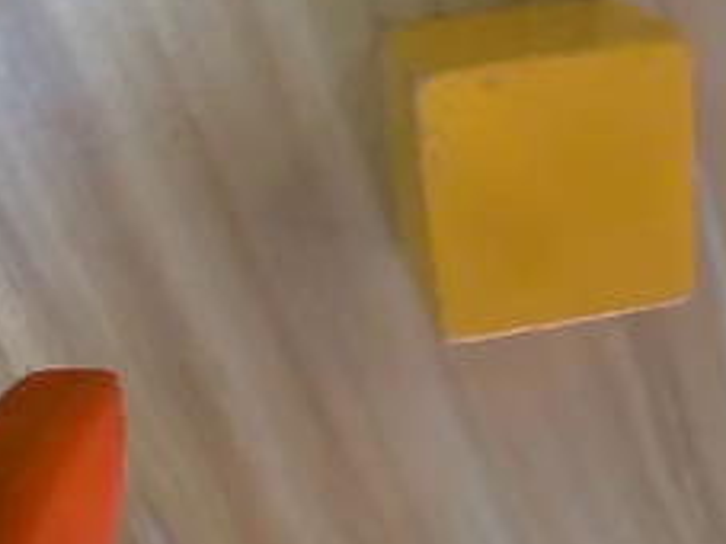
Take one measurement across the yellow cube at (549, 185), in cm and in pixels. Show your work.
Physical size ≈ 4.9 cm
Edges: (527, 7), (566, 321)
Size in pixels = √((566 - 527)² + (321 - 7)²) = 316 px
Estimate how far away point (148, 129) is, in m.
0.202
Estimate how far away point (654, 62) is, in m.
0.169
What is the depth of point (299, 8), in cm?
19.8
